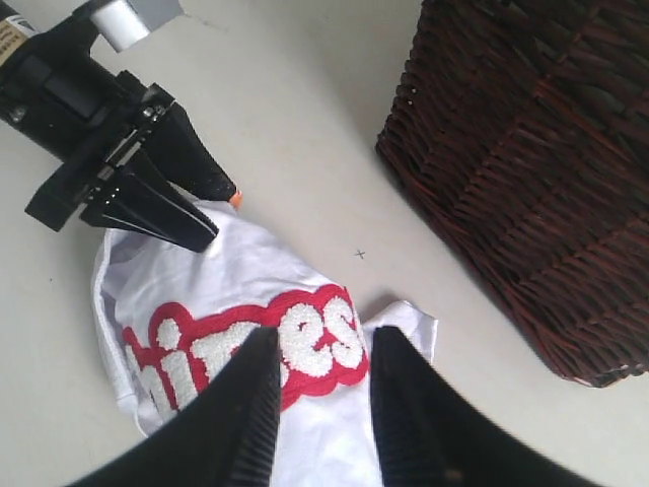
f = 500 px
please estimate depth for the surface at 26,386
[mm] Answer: Approximately 365 mm.
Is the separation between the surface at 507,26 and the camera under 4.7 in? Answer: No.
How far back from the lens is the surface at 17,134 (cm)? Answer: Approximately 45.2 cm.
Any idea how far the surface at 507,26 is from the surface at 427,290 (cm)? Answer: Approximately 22.9 cm.
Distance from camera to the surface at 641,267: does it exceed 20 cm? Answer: Yes.
